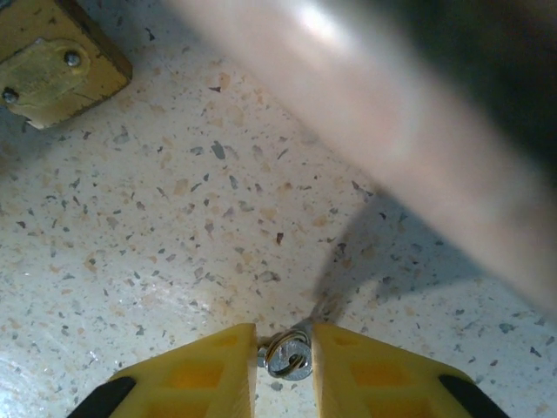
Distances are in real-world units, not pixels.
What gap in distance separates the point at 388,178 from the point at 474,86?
0.100 feet

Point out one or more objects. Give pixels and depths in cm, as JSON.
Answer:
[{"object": "key", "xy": [287, 355], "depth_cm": 9.9}]

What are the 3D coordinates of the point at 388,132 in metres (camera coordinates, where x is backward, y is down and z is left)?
(-0.089, -0.021, -0.028)

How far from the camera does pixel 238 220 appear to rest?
0.316 feet

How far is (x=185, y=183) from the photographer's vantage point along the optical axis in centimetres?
9.5

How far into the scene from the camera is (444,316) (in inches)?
3.90

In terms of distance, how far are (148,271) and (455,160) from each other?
0.091m

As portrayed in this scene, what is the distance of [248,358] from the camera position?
73 millimetres

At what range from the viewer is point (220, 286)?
0.101 metres

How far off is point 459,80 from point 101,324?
123mm

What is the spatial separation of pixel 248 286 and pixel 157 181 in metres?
0.040

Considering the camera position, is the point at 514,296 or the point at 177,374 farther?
the point at 514,296

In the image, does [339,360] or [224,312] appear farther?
[224,312]

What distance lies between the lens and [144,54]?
0.291 ft

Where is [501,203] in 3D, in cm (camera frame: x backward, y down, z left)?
(-9.1, -0.2, -6.0)

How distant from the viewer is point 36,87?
0.248 feet

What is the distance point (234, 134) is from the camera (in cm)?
9.2
